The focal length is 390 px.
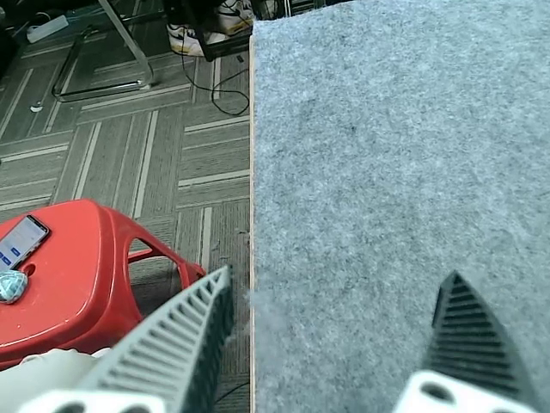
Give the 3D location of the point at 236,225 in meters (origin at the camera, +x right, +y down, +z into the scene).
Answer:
(-0.116, 0.059, 1.228)

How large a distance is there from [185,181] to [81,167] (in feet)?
1.614

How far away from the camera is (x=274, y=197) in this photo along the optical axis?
27.5 centimetres

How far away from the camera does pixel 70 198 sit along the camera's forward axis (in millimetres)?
1477

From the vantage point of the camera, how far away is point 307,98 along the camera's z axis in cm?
31.9

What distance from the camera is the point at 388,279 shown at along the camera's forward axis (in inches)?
8.85

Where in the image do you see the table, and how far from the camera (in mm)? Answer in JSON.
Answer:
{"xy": [387, 129], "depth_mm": 282}

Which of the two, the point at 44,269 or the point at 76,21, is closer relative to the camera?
the point at 44,269

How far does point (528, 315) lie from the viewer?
198 millimetres

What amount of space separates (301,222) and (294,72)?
152mm

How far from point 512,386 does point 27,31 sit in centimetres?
274.1

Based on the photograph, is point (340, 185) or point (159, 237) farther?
point (159, 237)

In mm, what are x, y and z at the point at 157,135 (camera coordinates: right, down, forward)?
(-460, -285, 1544)

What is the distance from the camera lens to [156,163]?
1.461m

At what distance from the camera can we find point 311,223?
25.6 cm

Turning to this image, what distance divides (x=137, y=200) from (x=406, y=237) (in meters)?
1.288

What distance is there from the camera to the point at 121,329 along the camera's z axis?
629 millimetres
